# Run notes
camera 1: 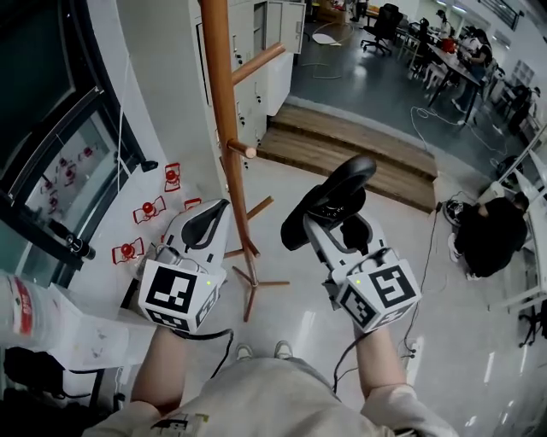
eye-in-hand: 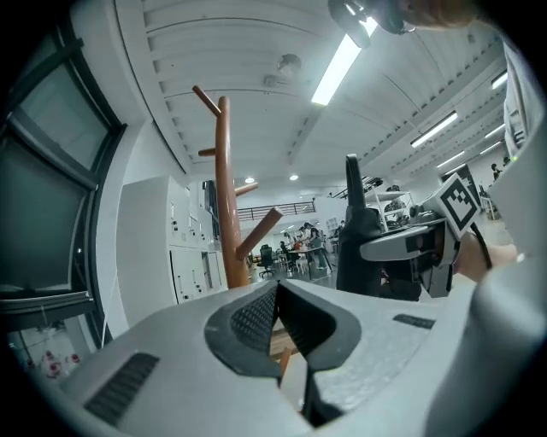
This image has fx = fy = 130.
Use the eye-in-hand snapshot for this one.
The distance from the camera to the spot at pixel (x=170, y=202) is 0.68m.
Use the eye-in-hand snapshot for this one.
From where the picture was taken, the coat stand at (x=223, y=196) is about 0.19m away.
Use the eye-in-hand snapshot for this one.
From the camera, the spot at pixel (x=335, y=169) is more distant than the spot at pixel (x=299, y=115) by 1.33m.
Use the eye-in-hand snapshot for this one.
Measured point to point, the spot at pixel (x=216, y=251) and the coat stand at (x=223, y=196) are 1.46m apart.
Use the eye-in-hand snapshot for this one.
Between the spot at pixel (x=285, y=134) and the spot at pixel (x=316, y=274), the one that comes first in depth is the spot at pixel (x=285, y=134).
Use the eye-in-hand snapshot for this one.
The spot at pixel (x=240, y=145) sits 1.89m from the camera.
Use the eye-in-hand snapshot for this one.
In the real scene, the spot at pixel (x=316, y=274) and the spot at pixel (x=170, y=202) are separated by 3.53m, point to point.
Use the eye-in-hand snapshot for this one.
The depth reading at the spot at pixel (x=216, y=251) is 1.44m.
